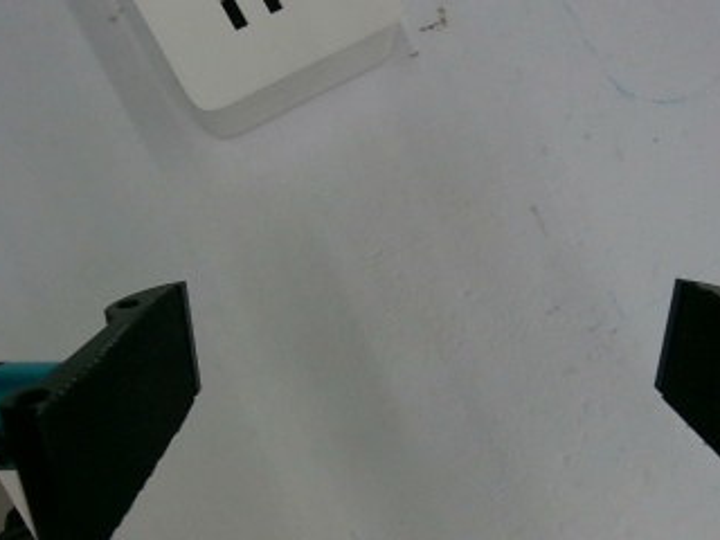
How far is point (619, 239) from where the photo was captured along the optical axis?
0.21 m

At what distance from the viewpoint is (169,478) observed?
191 millimetres

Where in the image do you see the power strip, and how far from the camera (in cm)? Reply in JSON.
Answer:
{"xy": [268, 57], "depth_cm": 17.5}

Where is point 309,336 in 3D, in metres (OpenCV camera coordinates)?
(-0.020, 0.027, 0.199)

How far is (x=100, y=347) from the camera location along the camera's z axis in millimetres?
72

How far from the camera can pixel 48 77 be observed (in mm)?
195

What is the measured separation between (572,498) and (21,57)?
0.945ft

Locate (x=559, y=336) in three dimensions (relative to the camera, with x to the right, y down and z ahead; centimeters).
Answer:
(8.6, 2.9, 20.8)

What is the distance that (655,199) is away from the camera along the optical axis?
216mm

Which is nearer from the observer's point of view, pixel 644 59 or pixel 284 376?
pixel 284 376

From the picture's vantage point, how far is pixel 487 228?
0.21 metres

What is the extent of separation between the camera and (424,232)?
205 millimetres

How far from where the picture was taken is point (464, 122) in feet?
0.69

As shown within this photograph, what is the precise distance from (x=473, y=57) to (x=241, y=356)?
0.528ft

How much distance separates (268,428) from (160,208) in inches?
3.84

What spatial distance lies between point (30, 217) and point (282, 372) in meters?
0.12

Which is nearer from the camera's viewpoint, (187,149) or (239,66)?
(239,66)

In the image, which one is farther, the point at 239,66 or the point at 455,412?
the point at 455,412
